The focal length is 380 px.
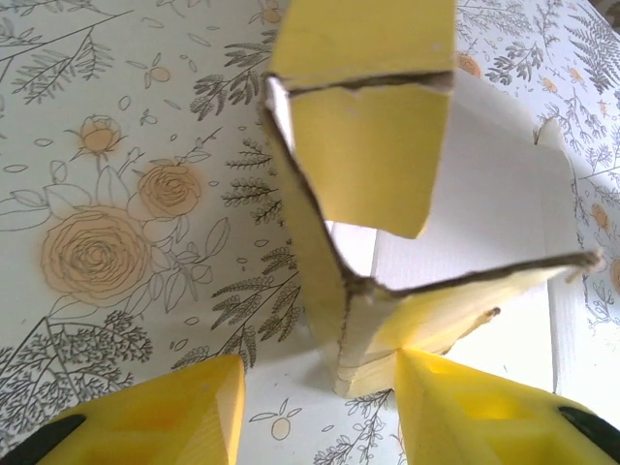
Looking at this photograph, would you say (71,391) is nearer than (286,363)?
Yes

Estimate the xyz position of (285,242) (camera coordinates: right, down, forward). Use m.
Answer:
(-0.014, 0.005, 0.187)

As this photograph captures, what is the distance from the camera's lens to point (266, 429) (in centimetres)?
15.4

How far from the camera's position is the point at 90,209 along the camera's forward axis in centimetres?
15.7

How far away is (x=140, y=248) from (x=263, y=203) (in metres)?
0.06

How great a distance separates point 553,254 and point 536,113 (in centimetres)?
13.3

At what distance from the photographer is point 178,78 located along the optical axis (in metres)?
0.20

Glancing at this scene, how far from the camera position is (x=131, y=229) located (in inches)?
6.33

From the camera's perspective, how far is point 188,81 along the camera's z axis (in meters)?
0.20

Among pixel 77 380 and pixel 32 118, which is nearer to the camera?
pixel 77 380

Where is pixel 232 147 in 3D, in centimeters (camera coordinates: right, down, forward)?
(-4.2, -4.4, 19.4)

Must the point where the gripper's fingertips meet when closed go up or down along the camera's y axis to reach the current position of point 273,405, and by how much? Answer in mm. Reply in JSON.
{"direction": "down", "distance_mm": 38}

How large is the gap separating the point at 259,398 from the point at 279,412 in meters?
0.01

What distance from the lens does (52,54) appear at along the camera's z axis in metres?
0.17

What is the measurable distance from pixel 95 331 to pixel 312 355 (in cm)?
9.0

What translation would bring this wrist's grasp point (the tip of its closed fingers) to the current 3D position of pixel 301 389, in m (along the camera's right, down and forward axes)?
(-0.007, 0.035, 0.072)

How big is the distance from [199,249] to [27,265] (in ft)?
0.21

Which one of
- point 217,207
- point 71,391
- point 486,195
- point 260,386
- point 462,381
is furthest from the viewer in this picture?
point 486,195

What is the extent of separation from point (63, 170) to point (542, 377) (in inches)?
10.83

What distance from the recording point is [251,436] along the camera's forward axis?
0.15 metres

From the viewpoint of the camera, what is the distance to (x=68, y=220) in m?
0.15

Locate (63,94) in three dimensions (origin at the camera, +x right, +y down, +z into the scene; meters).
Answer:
(-0.113, -0.063, 0.169)

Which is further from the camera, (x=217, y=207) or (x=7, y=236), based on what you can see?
(x=217, y=207)

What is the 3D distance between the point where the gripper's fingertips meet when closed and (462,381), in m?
0.04

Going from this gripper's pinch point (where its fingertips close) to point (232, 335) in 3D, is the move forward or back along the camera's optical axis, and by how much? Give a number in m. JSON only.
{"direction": "forward", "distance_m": 0.068}

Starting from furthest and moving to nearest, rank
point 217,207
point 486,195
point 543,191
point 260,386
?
point 543,191 → point 486,195 → point 217,207 → point 260,386

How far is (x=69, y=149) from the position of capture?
16.2 cm
